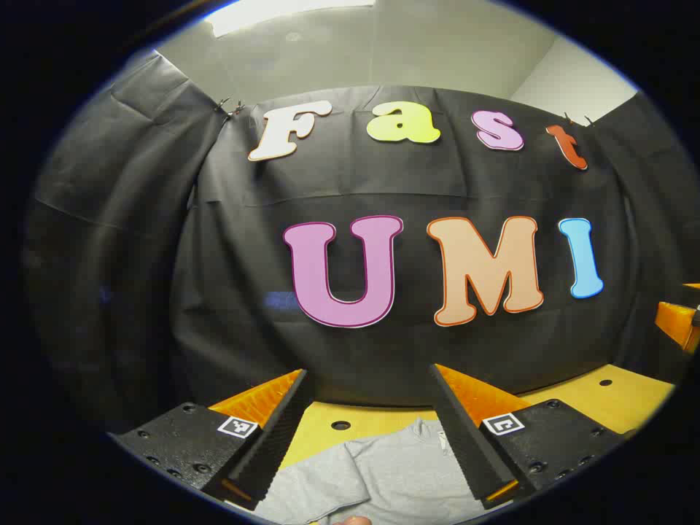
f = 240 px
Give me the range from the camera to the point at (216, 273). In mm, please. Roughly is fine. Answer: 636 millimeters.
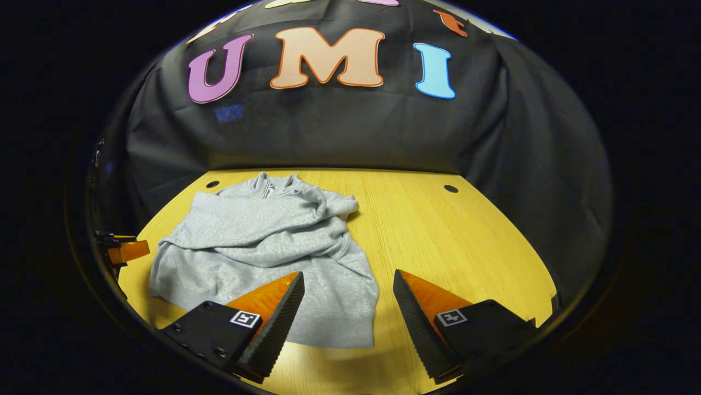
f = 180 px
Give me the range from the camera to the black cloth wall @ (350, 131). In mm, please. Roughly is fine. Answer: 536 millimeters.
